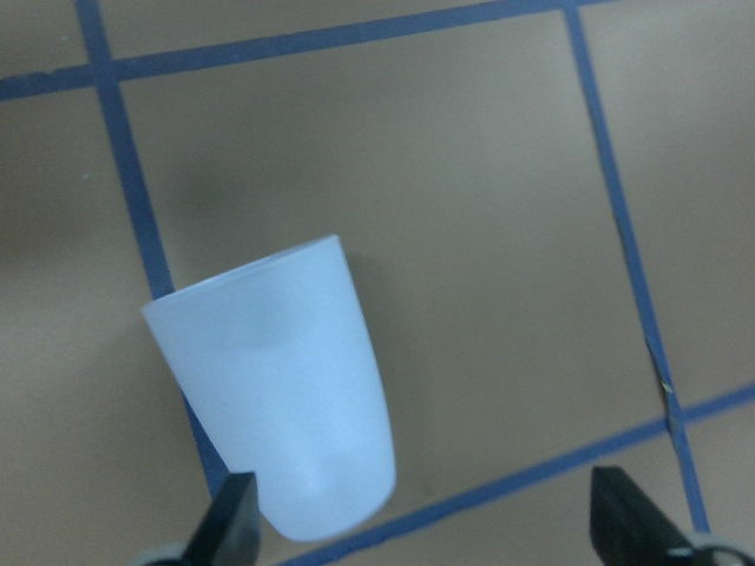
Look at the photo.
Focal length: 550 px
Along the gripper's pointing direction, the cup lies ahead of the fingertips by 3 cm.
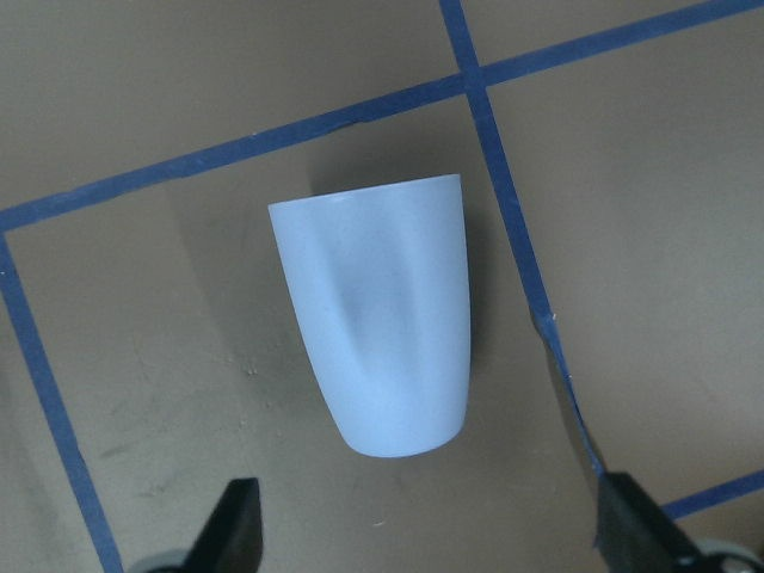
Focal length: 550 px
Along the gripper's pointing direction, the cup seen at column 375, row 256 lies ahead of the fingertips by 4 cm.
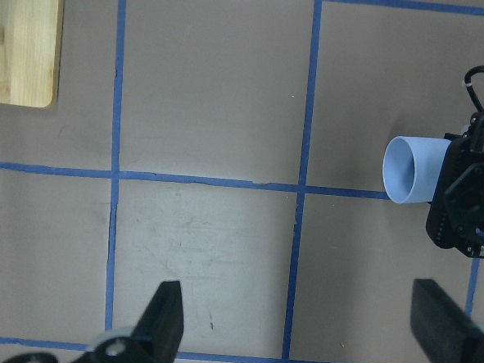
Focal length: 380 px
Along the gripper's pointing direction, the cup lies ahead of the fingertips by 26 cm.
